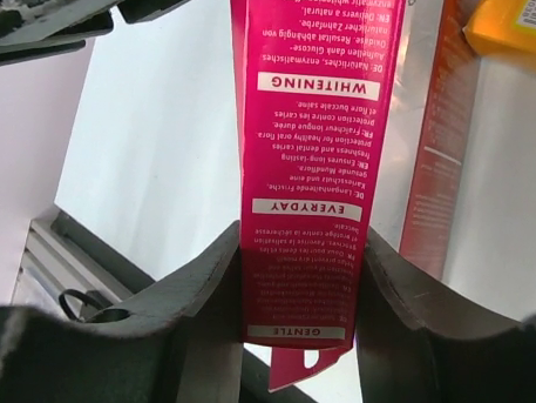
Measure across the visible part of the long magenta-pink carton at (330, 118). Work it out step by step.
Actual size ≈ 3.2 cm
Edge pixels: (238, 104), (384, 127)
Size in the image = √((384 − 238)² + (127 − 104)²) = 148 px
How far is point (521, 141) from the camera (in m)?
0.244
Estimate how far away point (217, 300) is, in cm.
9.1
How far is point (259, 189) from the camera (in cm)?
10.5
